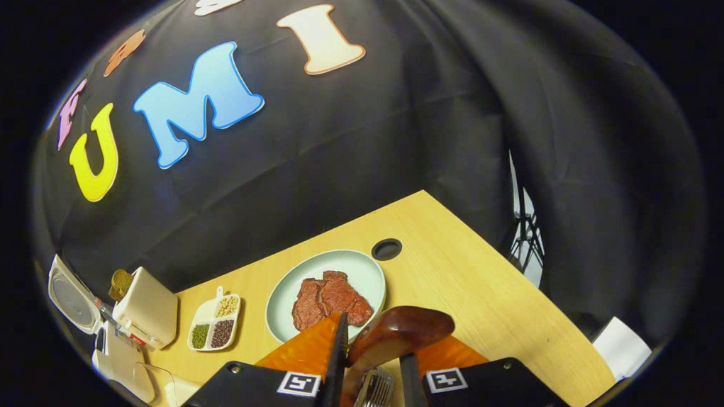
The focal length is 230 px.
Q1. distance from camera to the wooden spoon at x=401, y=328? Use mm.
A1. 68 millimetres or so.

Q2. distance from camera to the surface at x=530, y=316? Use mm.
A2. 172 millimetres or so.

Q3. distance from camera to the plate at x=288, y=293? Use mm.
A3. 355 millimetres or so.

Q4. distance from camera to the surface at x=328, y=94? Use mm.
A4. 478 millimetres or so.

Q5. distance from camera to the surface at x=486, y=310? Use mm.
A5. 210 millimetres or so.

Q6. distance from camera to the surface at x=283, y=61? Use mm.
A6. 418 millimetres or so.

